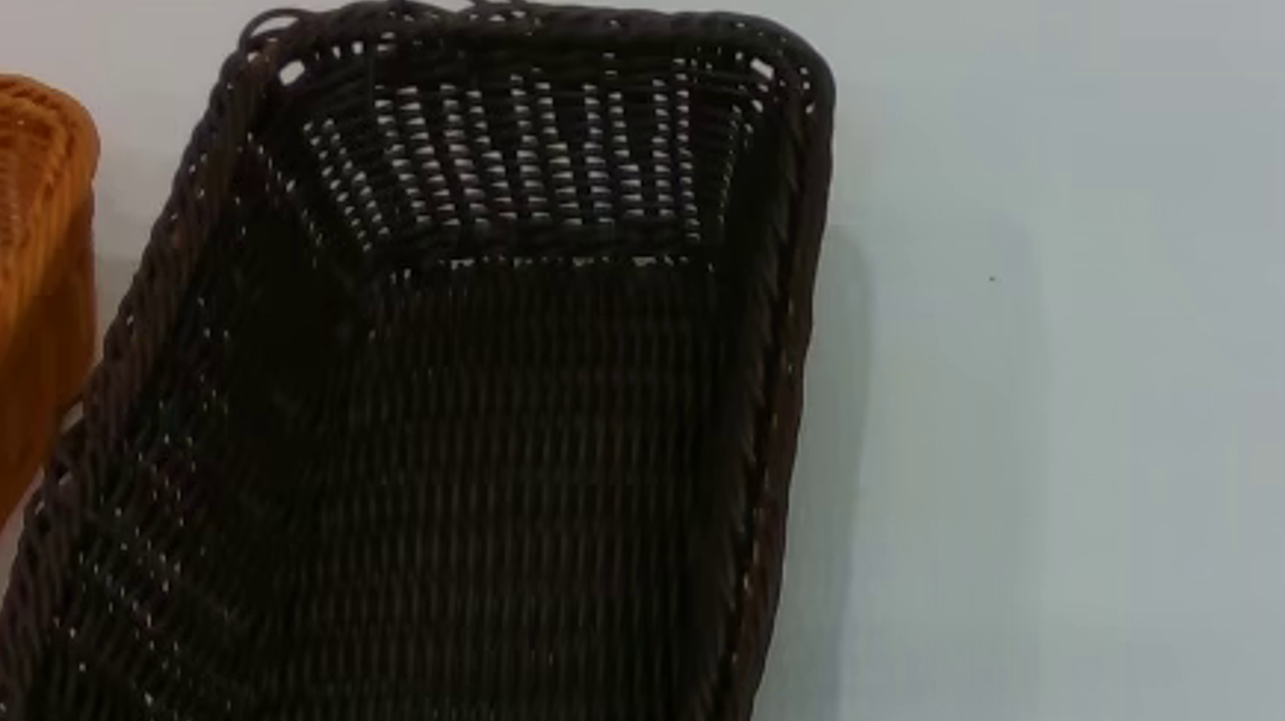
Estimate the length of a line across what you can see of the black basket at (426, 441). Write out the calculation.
True size: about 20.9 cm
Edge pixels: (94, 375), (788, 503)
Size in pixels = sqrt((788 - 94)^2 + (503 - 375)^2) = 706 px
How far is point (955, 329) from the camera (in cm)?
62.6
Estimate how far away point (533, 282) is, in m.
0.650
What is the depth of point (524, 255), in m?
0.657
